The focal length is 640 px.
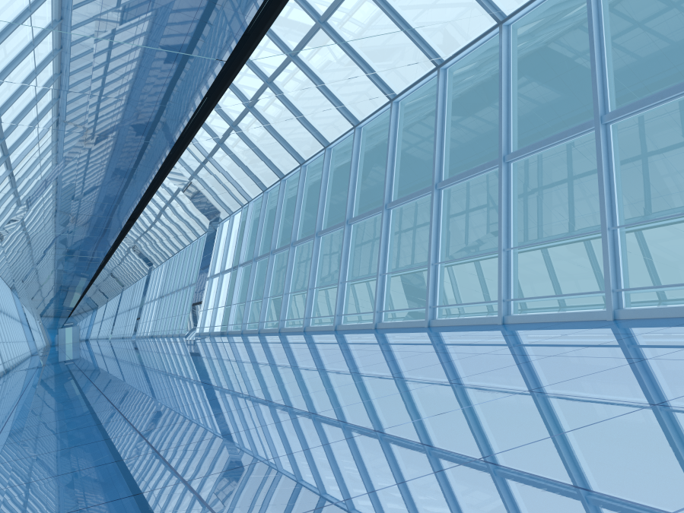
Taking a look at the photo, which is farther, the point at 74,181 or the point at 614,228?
the point at 74,181

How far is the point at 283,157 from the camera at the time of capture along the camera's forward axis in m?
16.5

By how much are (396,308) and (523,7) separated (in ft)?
90.2

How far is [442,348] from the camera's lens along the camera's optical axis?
745cm

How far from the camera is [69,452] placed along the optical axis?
482 cm

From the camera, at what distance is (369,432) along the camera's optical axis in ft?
12.6

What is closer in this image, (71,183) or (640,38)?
(71,183)

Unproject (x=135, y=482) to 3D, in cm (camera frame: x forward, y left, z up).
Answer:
(359, 101, -106)

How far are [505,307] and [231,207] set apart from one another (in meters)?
16.3

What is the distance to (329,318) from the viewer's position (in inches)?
1331

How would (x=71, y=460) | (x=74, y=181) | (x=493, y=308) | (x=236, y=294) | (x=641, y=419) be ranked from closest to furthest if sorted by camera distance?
(x=641, y=419) < (x=71, y=460) < (x=74, y=181) < (x=236, y=294) < (x=493, y=308)

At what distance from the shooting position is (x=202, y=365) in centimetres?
1080

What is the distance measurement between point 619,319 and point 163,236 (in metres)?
21.8

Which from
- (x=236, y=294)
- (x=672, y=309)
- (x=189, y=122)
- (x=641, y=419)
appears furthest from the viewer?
(x=236, y=294)

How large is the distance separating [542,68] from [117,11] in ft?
160

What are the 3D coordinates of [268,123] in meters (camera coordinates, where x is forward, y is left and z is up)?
(11.68, 1.36, 2.38)

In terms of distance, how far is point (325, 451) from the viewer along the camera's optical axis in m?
3.56

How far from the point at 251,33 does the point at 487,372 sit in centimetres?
433

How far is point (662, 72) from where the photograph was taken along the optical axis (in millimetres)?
52434

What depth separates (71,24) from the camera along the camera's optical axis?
21.6 feet

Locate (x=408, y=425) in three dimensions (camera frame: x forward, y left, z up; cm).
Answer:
(383, -35, -86)

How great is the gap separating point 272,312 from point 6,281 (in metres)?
15.6

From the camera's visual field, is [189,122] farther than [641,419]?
Yes
